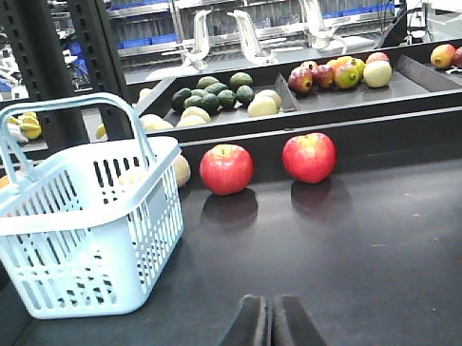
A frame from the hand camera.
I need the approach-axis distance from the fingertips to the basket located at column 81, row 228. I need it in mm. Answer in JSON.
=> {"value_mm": 366}
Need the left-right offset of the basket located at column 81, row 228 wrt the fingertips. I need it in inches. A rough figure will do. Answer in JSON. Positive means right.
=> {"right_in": -8}
